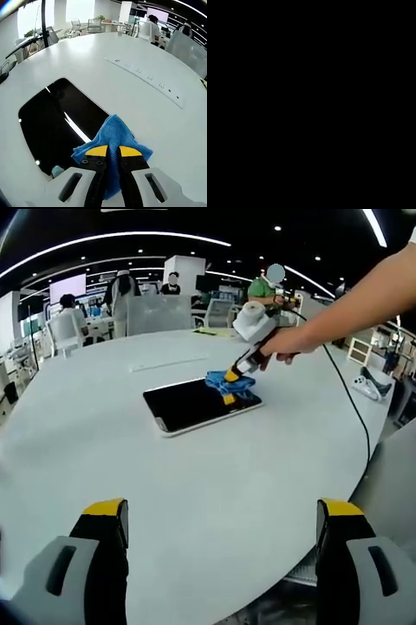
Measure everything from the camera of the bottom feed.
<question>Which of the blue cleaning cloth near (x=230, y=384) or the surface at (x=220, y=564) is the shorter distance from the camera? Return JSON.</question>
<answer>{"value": "surface at (x=220, y=564)"}</answer>
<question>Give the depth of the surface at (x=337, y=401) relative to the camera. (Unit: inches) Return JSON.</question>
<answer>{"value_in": 18.2}</answer>
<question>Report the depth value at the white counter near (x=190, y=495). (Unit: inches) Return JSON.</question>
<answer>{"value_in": 8.7}</answer>
